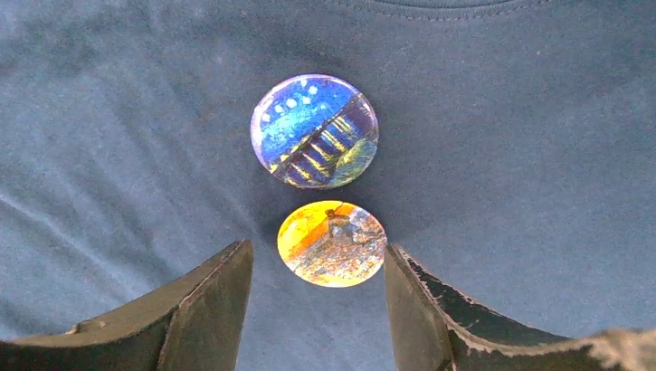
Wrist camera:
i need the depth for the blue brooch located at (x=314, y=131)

0.13 m

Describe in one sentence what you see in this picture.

Two glossy rounded pieces with painting-like designs, one mostly blue and one yellow-orange, lie on dark blue fabric, with my gripper fingers on either side of the lower one.

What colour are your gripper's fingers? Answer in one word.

Black

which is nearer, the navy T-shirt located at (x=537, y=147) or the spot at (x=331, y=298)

The navy T-shirt located at (x=537, y=147)

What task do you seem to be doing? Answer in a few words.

Picking up or placing a brooch-like piece

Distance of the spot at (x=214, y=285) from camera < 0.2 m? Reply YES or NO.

YES

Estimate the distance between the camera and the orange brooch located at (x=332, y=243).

0.15 m

